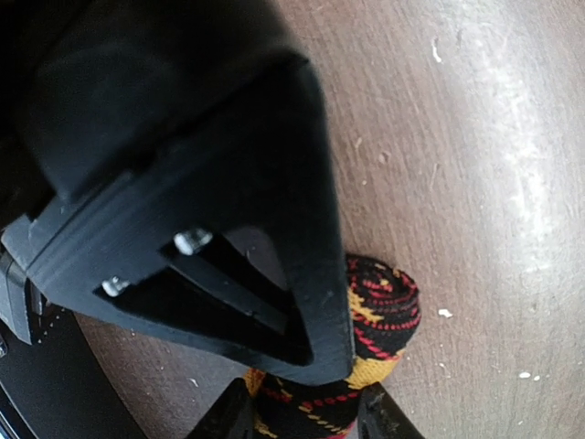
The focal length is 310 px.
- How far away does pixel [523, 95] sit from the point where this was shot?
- Pixel [523, 95] lies at roughly 0.071 m from the camera.
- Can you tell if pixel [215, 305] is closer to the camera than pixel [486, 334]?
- yes
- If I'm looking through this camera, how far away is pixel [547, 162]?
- The distance from the camera to pixel [547, 162] is 0.074 m.
